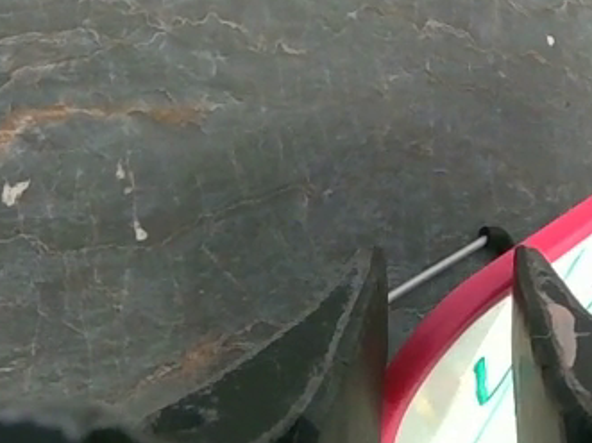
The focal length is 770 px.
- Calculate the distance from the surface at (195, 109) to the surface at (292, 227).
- 68 millimeters.
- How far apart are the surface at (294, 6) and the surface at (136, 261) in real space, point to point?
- 137 millimeters.
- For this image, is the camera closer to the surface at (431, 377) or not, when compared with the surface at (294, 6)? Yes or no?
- Yes.
